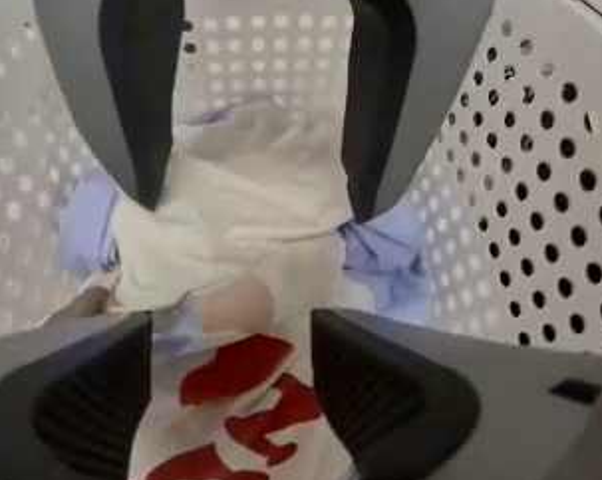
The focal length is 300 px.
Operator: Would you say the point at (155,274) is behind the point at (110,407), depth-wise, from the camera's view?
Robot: Yes.
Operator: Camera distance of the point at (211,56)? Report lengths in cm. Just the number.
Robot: 16.0
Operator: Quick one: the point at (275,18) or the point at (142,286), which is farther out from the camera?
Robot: point at (275,18)
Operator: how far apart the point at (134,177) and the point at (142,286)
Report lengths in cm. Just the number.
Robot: 4.5
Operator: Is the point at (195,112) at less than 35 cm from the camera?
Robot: Yes.
